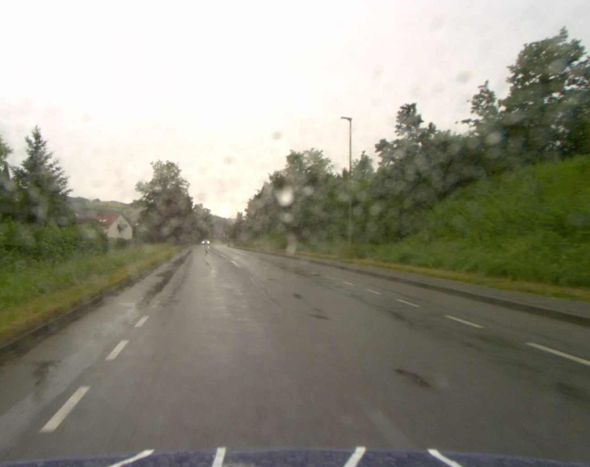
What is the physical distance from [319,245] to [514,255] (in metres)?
19.9

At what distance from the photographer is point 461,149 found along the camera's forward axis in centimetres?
2628

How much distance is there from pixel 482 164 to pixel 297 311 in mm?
22413

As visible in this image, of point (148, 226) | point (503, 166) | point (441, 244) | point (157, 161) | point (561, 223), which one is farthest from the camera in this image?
point (157, 161)

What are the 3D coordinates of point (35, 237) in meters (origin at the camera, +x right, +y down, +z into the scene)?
(-10.80, 0.15, 15.46)

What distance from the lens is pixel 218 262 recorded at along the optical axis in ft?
82.3

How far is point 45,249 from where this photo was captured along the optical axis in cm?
1612

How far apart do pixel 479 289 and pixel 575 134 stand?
16773mm

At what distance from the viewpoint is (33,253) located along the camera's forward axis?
1504cm

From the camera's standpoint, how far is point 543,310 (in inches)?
334

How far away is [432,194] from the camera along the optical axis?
81.7 feet

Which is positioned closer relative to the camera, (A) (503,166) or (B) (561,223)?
(B) (561,223)

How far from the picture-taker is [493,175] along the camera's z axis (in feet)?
84.7

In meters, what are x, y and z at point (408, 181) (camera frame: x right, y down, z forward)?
(6.02, -2.90, 24.76)

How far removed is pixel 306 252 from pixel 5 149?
22200 mm

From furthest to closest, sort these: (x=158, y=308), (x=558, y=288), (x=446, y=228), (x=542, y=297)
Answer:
(x=446, y=228)
(x=558, y=288)
(x=542, y=297)
(x=158, y=308)

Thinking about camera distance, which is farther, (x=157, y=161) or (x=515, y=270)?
(x=157, y=161)

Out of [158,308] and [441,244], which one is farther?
[441,244]

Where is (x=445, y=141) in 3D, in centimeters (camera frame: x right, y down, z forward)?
(802, -509, 2506)

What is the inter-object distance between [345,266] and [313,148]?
2788 cm

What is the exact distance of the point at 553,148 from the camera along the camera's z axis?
26935 millimetres

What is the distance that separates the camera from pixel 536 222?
14926 mm

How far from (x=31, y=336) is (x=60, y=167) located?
1946cm
